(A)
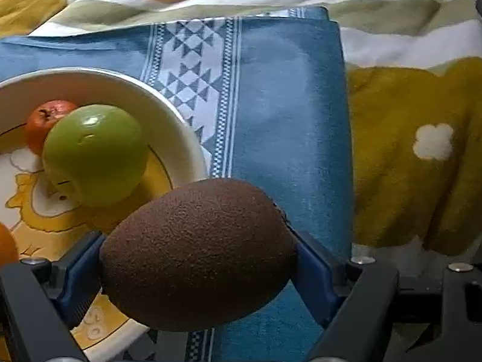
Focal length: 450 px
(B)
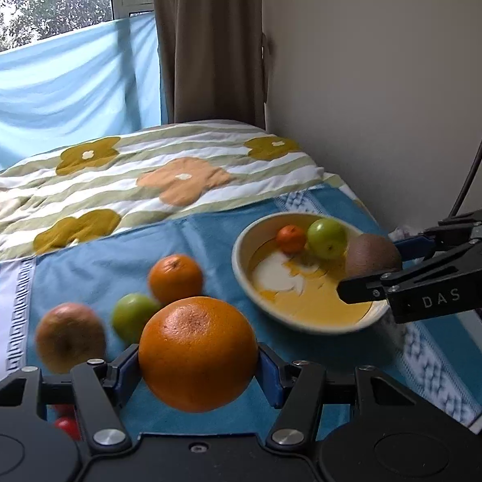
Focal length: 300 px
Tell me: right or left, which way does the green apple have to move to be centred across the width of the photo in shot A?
Right

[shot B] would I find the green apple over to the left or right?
Left

